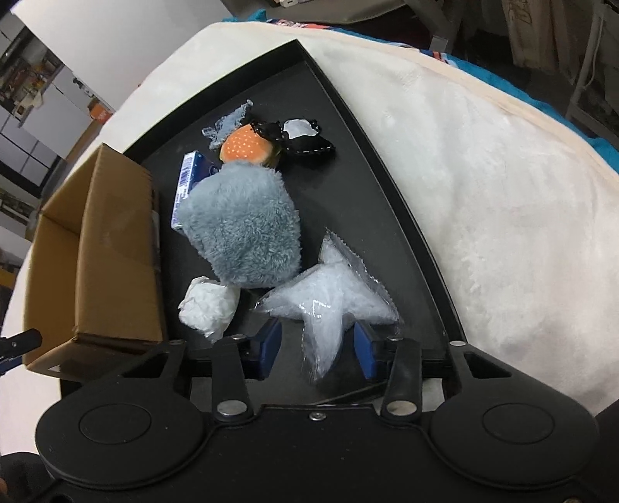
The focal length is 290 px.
depth order the box at pixel (112, 252) vs the grey fluffy plush at pixel (243, 231) - farther	the box
camera depth of the blue packet at pixel (187, 181)	20.8 centimetres
range to the spot at (302, 134)	21.6 centimetres
